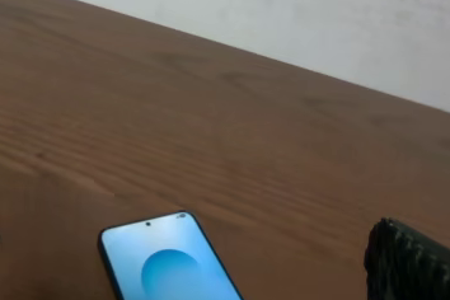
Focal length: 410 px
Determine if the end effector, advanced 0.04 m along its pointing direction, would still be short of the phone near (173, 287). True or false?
true
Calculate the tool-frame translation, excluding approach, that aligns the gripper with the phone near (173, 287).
0.003 m left / 0.149 m down
